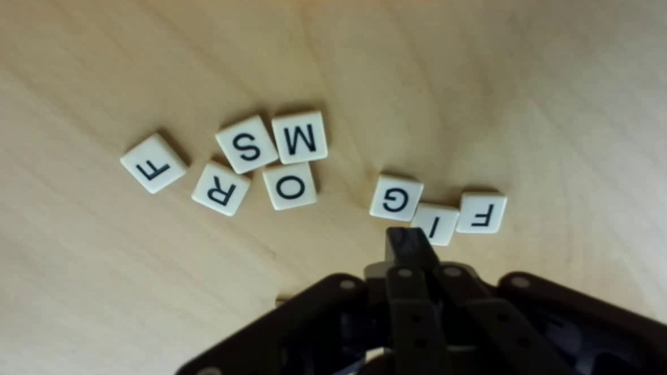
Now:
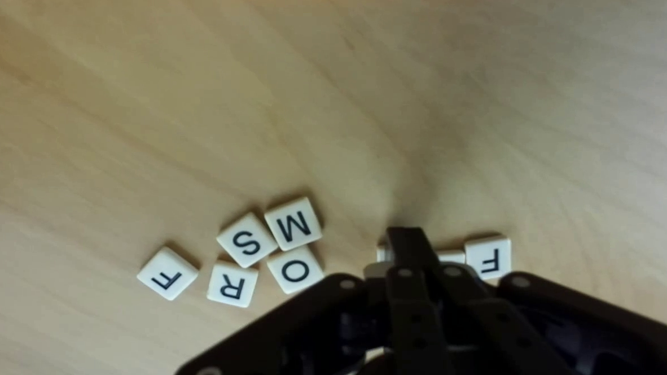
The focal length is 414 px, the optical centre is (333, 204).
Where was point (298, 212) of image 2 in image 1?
[308, 125]
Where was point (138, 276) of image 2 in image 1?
[122, 159]
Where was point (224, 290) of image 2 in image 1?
[211, 193]
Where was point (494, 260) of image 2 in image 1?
[486, 215]
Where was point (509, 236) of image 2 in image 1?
[506, 195]
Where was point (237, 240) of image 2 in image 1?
[238, 142]
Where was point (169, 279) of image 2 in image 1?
[154, 170]
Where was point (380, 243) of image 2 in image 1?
[381, 176]
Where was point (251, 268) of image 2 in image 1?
[245, 175]
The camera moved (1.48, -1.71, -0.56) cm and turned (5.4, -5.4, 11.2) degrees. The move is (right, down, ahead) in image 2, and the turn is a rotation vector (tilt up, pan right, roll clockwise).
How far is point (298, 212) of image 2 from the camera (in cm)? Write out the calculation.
In image 1: (308, 125)
Lens distortion: small
Without the rotation = (308, 125) rotated by (-5.4, 5.4, -11.2) degrees = (336, 167)
Shift in y = 167 - 212 = -45 px
Pixels from centre = 167 - 204 = -37 px
Depth = (focal length · move down - pixels from centre · move ahead) / shift = (414 · (-1.71) - (-37) · (-0.56)) / (-45) = (-707.94 - 20.72) / (-45) = -728.66 / (-45) = 16.2 cm
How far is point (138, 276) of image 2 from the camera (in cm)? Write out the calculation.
In image 1: (122, 159)
Lens distortion: small
Without the rotation = (122, 159) rotated by (-5.4, 5.4, -11.2) degrees = (168, 235)
Shift in y = 235 - 276 = -41 px
Pixels from centre = 235 - 204 = 31 px
Depth = (focal length · move down - pixels from centre · move ahead) / shift = (414 · (-1.71) - 31 · (-0.56)) / (-41) = (-707.94 - (-17.36)) / (-41) = -690.58 / (-41) = 16.8 cm
